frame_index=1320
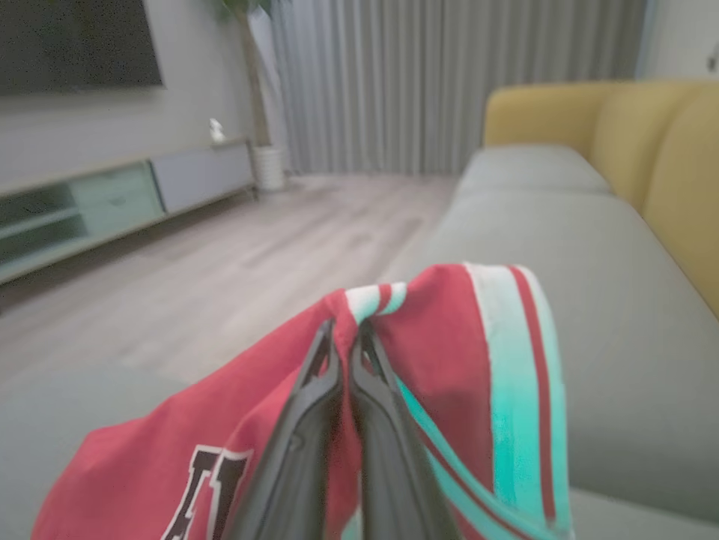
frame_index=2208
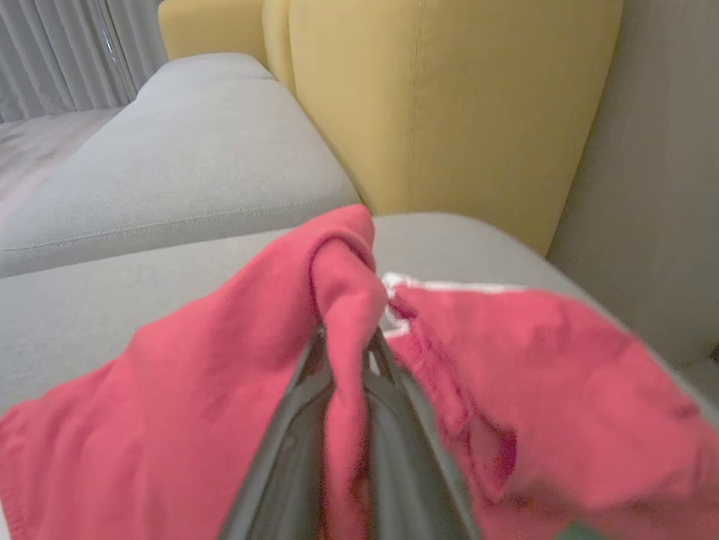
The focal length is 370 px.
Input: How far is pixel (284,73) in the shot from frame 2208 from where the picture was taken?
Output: 1.51 m
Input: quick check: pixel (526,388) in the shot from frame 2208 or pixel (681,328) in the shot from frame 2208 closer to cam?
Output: pixel (526,388) in the shot from frame 2208
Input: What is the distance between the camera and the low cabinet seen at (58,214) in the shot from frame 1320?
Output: 1.72 m
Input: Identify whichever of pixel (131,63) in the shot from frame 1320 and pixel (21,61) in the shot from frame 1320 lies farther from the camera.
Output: pixel (131,63) in the shot from frame 1320
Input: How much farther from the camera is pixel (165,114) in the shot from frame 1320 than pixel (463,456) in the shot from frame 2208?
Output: 2.36 m
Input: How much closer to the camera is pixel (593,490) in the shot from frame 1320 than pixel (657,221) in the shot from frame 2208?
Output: 0.08 m
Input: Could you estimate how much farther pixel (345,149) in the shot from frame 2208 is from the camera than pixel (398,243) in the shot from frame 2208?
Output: 0.37 m
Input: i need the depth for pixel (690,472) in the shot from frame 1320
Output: 0.38 m
